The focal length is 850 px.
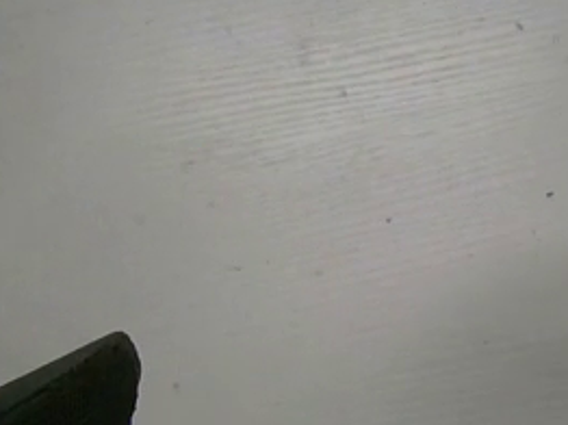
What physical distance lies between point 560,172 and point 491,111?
4.0 cm

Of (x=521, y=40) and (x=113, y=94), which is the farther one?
(x=113, y=94)

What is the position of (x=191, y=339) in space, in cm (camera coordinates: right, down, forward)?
(-4.0, 5.7, 39.1)

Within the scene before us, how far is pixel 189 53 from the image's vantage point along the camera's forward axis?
1.320ft

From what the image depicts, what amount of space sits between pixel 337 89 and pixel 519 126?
0.082 meters

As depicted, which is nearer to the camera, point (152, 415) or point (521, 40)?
point (521, 40)

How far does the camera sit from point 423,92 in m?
0.373

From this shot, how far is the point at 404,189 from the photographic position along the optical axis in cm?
37.2

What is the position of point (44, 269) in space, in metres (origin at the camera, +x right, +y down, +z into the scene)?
(-0.109, 0.027, 0.412)

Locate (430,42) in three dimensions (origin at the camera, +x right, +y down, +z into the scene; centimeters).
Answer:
(6.5, -7.5, 37.4)

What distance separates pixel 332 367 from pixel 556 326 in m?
0.099

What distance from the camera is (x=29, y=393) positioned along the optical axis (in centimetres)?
11.9

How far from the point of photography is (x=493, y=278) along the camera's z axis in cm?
35.8

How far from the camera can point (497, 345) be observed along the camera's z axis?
0.355m

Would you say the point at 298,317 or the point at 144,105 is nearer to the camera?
the point at 298,317

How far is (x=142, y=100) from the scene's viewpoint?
0.407 metres

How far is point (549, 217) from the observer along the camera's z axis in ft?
1.162

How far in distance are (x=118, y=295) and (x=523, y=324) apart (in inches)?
7.23

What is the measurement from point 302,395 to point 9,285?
147 millimetres

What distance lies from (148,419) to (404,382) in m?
0.118

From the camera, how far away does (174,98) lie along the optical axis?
403mm
